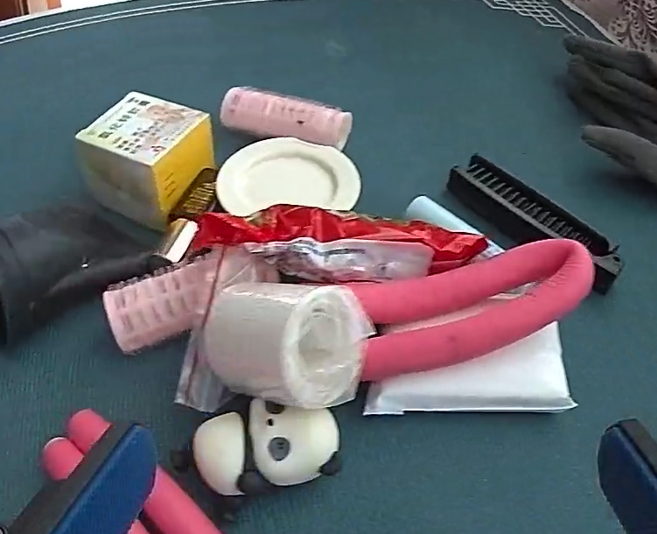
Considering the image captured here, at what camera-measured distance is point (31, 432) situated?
0.591ft

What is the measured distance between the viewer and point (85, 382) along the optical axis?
0.647 ft

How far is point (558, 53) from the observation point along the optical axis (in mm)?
415

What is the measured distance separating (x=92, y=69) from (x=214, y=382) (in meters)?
0.29

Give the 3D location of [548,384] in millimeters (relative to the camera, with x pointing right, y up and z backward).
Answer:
(82, -45, -187)

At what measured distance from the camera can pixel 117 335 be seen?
0.641 feet

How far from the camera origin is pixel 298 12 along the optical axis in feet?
1.39

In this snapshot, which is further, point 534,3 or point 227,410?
point 534,3

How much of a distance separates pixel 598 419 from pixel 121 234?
0.22 meters

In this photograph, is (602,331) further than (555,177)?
No

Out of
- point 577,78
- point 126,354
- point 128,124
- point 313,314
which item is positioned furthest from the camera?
point 577,78

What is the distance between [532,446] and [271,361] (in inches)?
4.21

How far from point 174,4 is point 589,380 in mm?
440

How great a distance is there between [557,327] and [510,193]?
0.08m

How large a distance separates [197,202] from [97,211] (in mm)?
63

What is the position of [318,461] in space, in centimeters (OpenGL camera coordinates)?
(-0.4, -6.2, -16.4)

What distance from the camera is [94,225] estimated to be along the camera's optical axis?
0.23 metres

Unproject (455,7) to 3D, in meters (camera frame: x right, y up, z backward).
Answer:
(0.116, 0.247, -0.459)

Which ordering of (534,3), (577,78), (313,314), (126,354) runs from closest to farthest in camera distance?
(313,314), (126,354), (577,78), (534,3)

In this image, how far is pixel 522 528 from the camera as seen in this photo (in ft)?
0.54

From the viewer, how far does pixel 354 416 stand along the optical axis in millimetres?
194

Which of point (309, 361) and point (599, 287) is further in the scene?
point (599, 287)

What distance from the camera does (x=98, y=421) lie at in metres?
0.17
